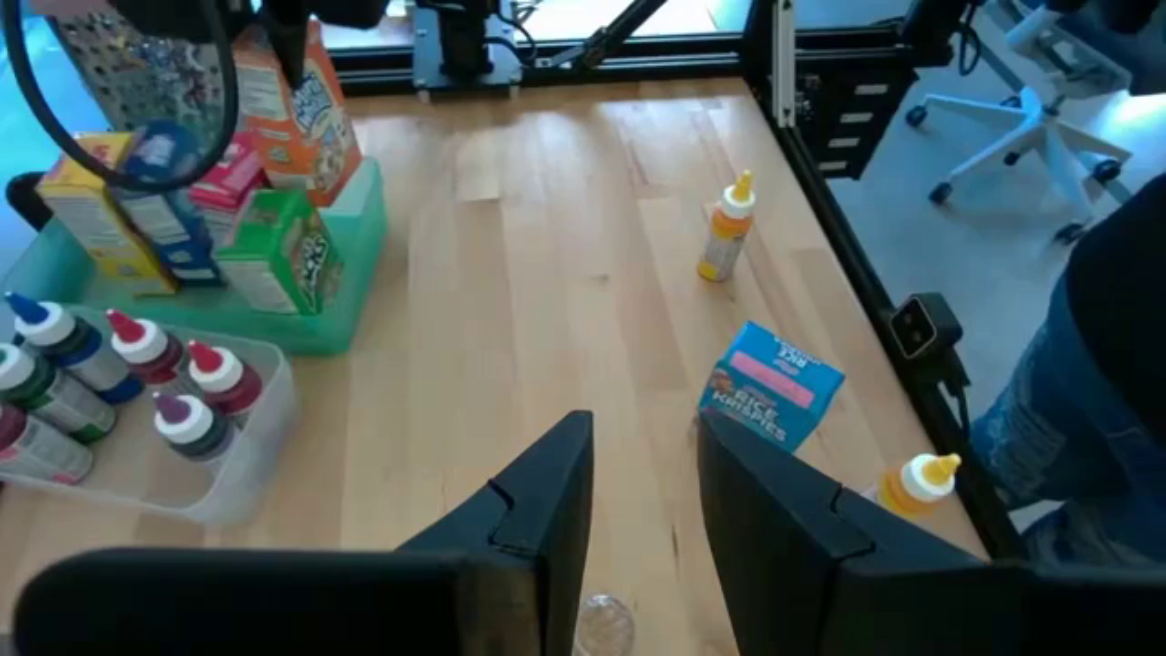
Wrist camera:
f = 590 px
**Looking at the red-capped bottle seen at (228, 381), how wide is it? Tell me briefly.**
Best guess: 3.4 centimetres.

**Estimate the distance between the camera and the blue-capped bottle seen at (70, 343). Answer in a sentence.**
It's about 40.9 centimetres away.

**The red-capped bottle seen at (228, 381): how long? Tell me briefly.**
5.0 centimetres end to end.

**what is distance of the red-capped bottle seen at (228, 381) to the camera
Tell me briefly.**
Maybe 38.6 centimetres.

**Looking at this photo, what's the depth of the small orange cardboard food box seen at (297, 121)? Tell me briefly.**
Approximately 41.3 centimetres.

